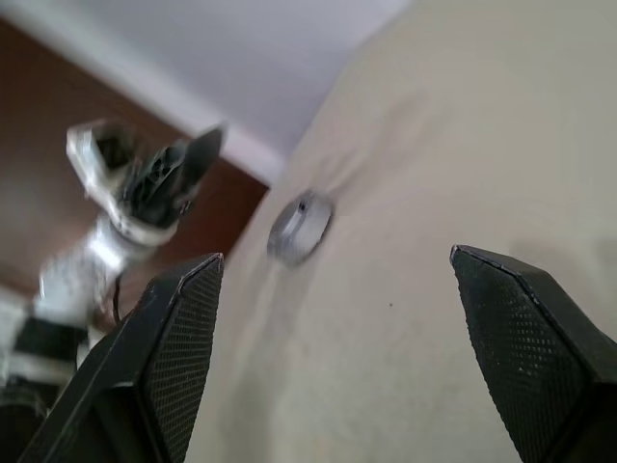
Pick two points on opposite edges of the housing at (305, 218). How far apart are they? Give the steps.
Real size: about 9.3 cm
Opposite edges: (280, 260), (321, 193)
Apparent size = sqrt((321 - 280)^2 + (260 - 193)^2) = 79 px
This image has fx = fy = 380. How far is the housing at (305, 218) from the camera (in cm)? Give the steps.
Distance = focal length * real size / apparent size = 380 * 9.3 / 79 = 44.7 cm
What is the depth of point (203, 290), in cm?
8.9
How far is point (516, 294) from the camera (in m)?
0.075
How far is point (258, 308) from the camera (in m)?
0.494
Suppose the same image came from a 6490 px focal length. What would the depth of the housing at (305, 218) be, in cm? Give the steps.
Distance = focal length * real size / apparent size = 6490 * 9.3 / 79 = 764.0 cm
